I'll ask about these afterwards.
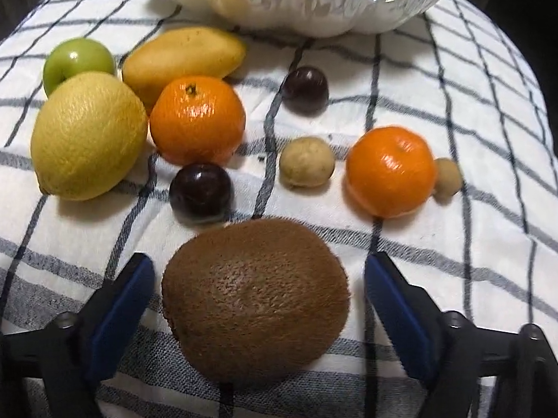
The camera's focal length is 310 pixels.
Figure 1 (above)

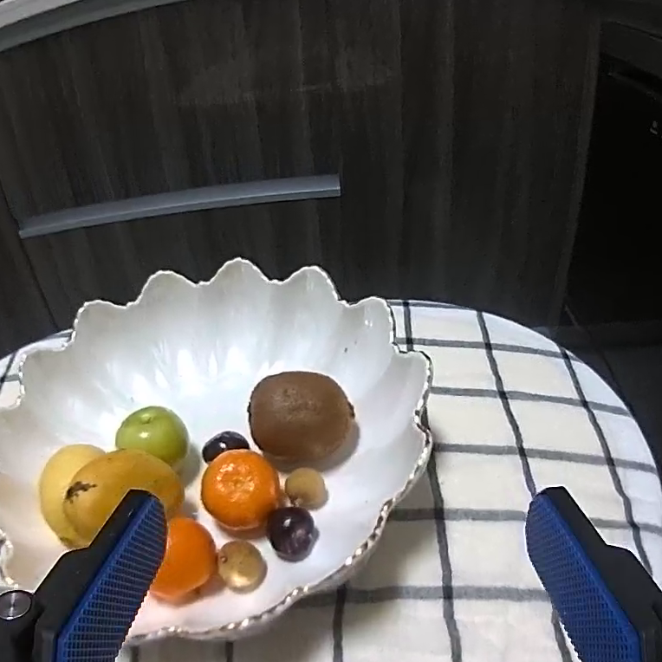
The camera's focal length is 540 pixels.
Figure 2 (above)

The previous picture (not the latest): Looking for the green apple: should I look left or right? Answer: left
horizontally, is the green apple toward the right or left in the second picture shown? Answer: left
